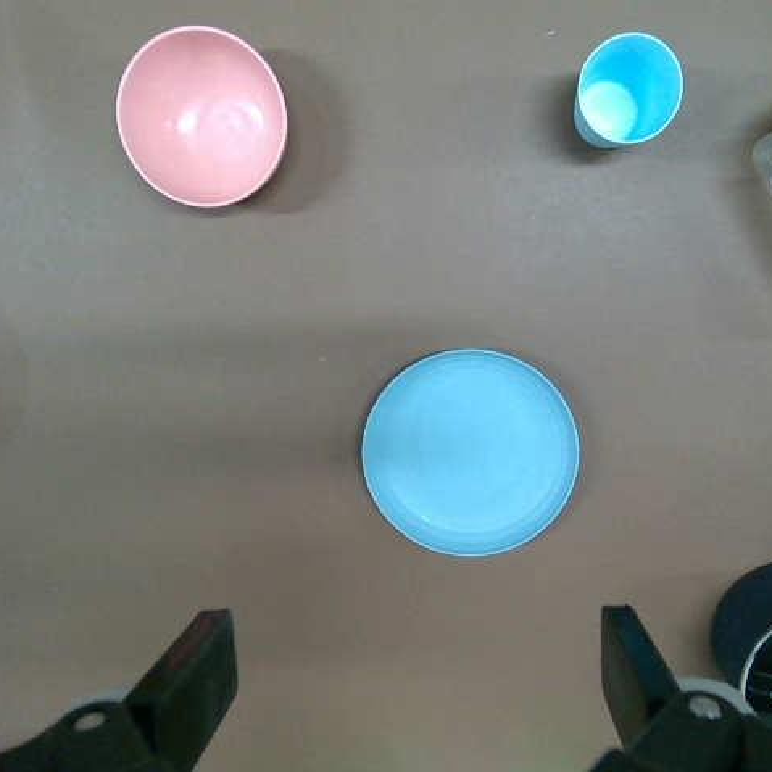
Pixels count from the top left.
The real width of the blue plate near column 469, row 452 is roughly 20 centimetres.
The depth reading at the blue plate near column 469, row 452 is 60 centimetres.
